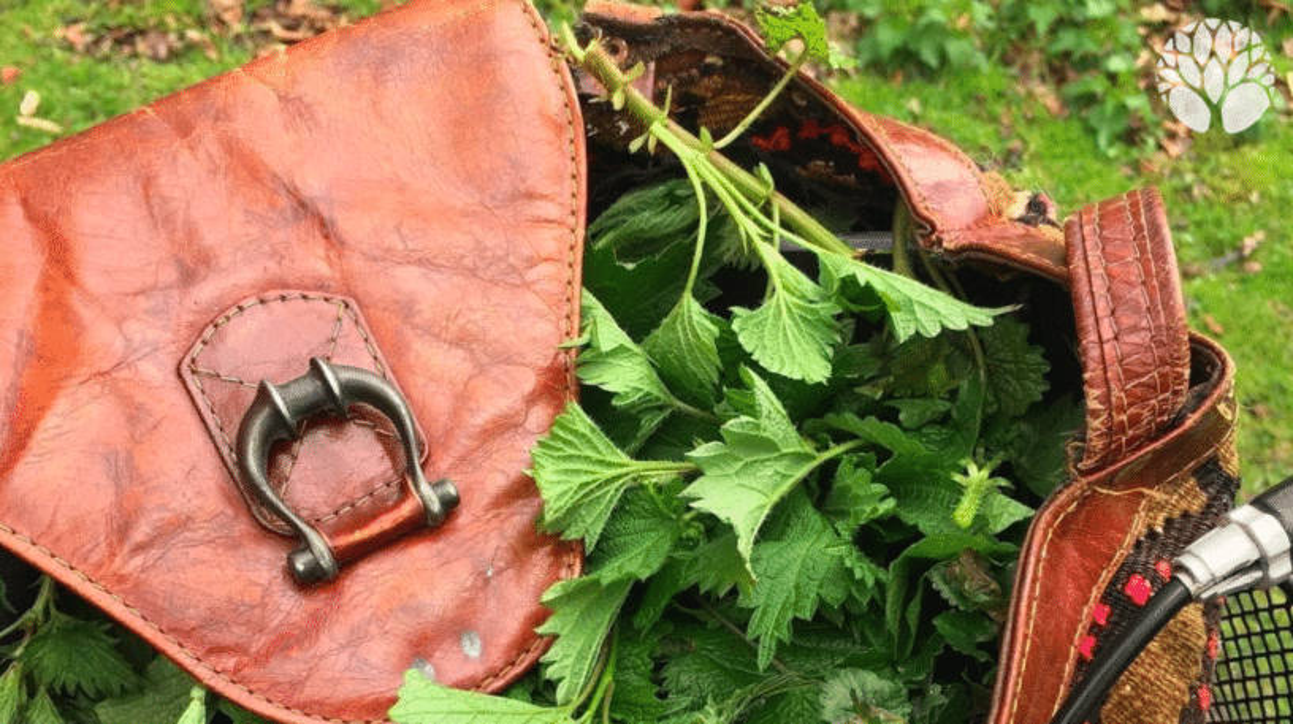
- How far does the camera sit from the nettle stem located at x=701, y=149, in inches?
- About 23in.
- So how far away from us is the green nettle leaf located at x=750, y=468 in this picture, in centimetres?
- About 54cm.
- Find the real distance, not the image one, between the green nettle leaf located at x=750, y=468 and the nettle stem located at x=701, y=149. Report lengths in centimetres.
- About 11cm.
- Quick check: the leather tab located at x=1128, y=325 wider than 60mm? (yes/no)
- No.
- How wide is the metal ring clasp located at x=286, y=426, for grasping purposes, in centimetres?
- About 5cm.
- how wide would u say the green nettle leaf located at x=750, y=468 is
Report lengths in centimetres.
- About 4cm.
